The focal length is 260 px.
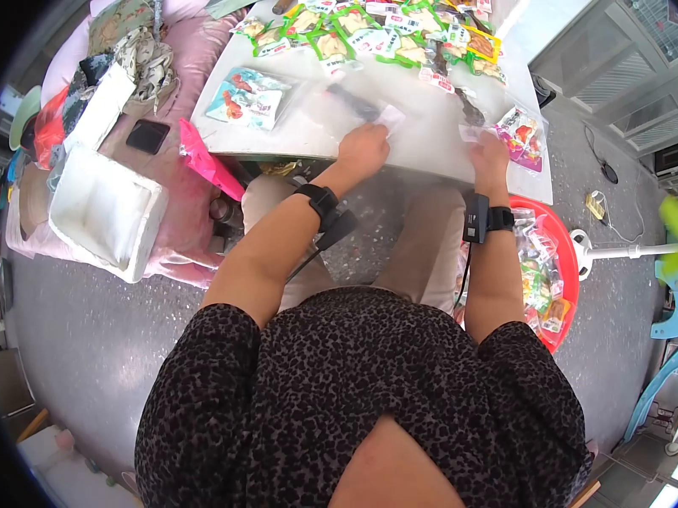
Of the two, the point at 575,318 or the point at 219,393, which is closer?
the point at 219,393

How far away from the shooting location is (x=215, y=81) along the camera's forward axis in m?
0.421

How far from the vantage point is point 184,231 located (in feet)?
1.758

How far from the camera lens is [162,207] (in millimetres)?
444

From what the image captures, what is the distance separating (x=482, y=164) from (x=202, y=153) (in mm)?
505

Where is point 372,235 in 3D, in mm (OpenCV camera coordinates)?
(115, -66, 895)

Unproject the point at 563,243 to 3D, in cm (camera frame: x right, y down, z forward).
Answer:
(84.9, -4.1, 71.0)

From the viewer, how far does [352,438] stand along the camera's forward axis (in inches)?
5.55

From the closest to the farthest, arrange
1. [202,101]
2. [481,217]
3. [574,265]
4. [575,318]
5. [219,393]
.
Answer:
1. [219,393]
2. [481,217]
3. [202,101]
4. [574,265]
5. [575,318]

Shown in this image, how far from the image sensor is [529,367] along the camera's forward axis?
0.156m

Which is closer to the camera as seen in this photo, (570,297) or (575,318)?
(570,297)

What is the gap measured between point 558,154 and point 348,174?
1284 mm

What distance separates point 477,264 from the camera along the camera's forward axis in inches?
13.63

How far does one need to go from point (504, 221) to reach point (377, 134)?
0.763 feet

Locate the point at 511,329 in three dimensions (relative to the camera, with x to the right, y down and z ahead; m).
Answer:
(0.189, 0.085, 0.233)

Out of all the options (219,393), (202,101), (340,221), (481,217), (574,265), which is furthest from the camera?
(574,265)

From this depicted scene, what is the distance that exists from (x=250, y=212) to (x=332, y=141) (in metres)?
0.195

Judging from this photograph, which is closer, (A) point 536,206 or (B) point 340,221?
(B) point 340,221

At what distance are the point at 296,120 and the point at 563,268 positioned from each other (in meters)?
1.032

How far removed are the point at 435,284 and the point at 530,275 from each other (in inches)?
22.56

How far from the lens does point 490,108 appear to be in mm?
417

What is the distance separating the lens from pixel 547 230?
0.734 m

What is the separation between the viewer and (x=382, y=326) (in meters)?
0.250
